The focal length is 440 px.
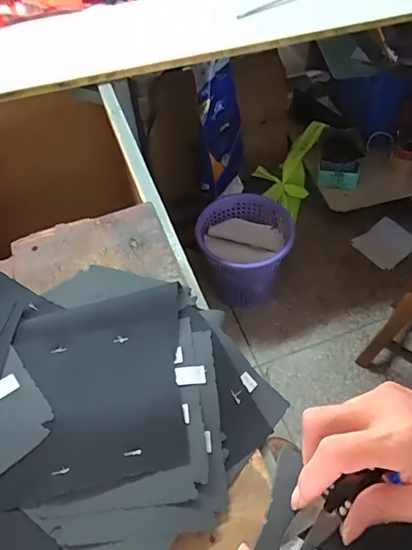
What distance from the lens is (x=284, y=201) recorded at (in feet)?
5.418

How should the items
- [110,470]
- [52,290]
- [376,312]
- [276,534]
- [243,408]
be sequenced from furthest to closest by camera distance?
1. [376,312]
2. [52,290]
3. [243,408]
4. [110,470]
5. [276,534]

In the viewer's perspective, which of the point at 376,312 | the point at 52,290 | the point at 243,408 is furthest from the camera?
the point at 376,312

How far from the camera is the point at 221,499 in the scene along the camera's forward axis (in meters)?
0.423

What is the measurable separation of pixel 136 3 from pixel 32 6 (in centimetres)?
27.8

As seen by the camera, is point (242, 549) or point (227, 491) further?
point (227, 491)

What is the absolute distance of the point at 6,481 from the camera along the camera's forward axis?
0.419m

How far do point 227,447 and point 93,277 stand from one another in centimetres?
28.9

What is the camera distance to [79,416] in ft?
1.460

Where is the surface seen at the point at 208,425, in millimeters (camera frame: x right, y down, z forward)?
(2, 153, 450)

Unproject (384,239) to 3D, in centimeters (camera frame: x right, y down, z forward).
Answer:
(66.4, -13.4, 163.5)

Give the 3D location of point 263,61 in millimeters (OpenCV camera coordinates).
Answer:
(187, -686, 1423)

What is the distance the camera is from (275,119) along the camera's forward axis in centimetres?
171.8

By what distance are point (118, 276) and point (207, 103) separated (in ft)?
2.669

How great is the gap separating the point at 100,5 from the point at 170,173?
59.2cm

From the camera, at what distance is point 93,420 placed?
1.451 ft

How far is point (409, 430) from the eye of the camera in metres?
0.223

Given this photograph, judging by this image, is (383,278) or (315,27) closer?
(315,27)

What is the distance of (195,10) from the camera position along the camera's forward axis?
137.7 centimetres

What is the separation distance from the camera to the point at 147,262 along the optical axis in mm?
622

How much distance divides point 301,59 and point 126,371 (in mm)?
2087

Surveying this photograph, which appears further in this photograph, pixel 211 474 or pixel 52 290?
pixel 52 290

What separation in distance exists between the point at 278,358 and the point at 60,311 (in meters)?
0.969
